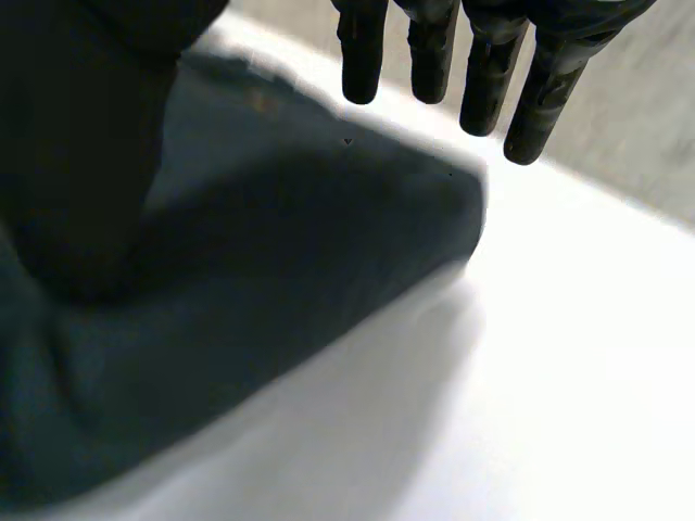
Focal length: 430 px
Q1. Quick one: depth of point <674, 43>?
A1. 44.8 cm.

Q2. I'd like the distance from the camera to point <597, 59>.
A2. 49.1 cm.

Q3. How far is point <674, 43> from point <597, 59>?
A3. 7.0 cm.

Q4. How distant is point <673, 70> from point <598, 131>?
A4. 8.9 cm.

